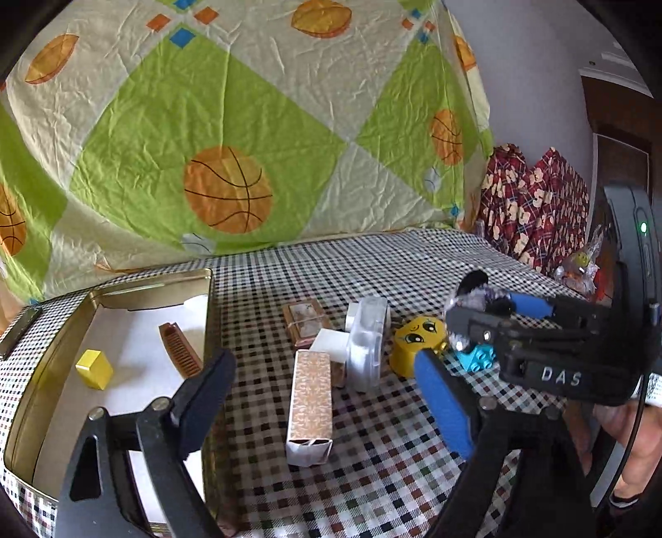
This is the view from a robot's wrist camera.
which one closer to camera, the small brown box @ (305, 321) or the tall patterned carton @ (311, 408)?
The tall patterned carton
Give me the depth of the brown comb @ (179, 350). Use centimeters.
About 20.6cm
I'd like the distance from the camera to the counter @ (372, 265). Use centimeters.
About 42.9cm
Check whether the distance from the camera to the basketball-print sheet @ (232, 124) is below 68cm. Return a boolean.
True
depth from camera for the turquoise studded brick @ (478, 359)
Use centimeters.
About 19.5cm
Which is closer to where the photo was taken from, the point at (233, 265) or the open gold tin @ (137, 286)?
The open gold tin @ (137, 286)
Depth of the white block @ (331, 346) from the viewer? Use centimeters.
About 20.4cm
